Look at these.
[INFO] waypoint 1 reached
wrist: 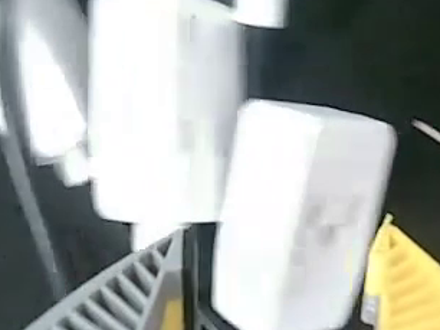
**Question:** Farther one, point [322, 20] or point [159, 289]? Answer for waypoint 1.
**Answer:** point [322, 20]

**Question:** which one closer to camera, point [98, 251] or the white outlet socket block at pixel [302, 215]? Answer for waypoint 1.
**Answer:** white outlet socket block at pixel [302, 215]

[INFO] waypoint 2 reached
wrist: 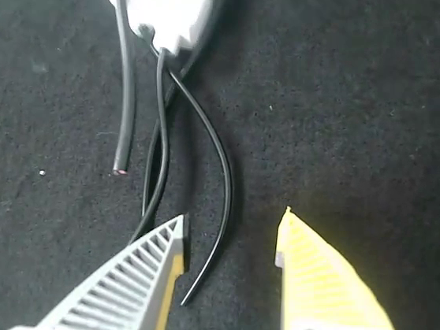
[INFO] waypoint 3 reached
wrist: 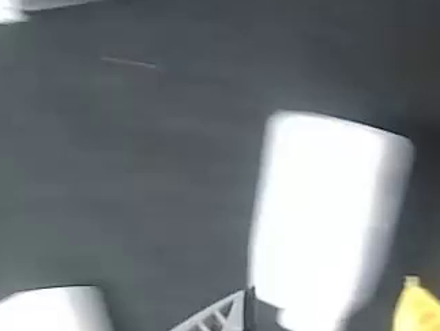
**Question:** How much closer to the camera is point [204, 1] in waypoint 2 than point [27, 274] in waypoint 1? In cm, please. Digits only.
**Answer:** 2.8

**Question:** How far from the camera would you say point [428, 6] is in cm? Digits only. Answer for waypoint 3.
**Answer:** 16.8

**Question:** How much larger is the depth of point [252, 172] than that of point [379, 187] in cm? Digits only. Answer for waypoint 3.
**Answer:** 4.9

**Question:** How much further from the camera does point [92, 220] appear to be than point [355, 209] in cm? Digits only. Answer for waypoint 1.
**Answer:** 4.6

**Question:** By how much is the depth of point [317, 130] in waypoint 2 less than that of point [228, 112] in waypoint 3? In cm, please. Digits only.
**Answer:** 5.4

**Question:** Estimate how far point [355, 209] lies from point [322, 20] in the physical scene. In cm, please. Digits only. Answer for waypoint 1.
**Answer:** 5.1

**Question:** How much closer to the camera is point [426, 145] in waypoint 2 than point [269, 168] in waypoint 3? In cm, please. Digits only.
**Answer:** 5.7

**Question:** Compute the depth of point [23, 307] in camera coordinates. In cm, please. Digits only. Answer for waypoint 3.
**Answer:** 21.3

